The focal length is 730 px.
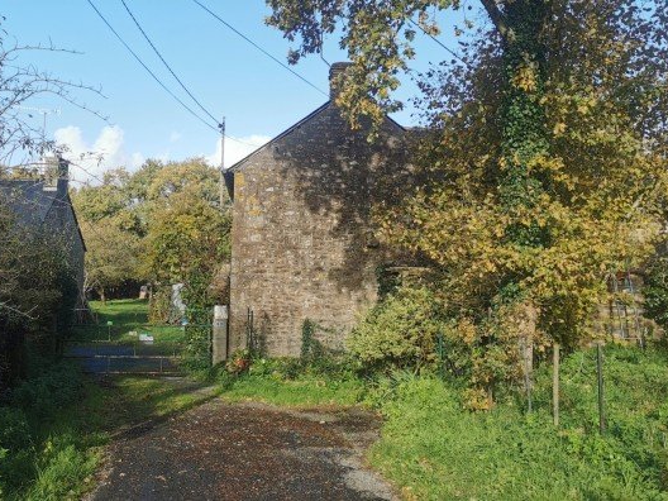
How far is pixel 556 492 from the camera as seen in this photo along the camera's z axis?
22.8 ft

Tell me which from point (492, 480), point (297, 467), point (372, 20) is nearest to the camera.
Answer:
point (492, 480)

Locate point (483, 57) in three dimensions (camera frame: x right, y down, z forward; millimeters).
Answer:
(2916, -3774, 14489)

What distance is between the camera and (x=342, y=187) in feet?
61.2

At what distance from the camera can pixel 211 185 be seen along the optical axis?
58018 millimetres

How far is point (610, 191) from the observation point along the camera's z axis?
1326 centimetres

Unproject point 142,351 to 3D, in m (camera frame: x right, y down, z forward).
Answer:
(-6.18, 3.24, 23.11)

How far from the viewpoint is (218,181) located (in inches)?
2311

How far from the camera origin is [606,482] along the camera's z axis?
22.7 ft

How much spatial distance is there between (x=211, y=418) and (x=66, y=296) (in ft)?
34.3

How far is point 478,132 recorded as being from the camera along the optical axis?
46.1ft

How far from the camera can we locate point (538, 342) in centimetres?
1232

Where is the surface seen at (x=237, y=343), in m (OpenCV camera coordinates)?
(-2.50, 2.39, 18.64)

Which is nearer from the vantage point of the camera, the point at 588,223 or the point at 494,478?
the point at 494,478

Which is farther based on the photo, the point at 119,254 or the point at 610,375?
the point at 119,254

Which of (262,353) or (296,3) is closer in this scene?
(296,3)

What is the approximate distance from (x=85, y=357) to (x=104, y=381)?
6.54 feet

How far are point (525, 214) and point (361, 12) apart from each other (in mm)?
4207

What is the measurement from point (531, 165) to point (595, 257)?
177cm

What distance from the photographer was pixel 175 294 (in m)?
31.1

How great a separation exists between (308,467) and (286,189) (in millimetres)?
10069

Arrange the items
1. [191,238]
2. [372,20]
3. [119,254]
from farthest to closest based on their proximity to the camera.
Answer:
[119,254] → [191,238] → [372,20]

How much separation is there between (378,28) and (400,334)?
6.03m
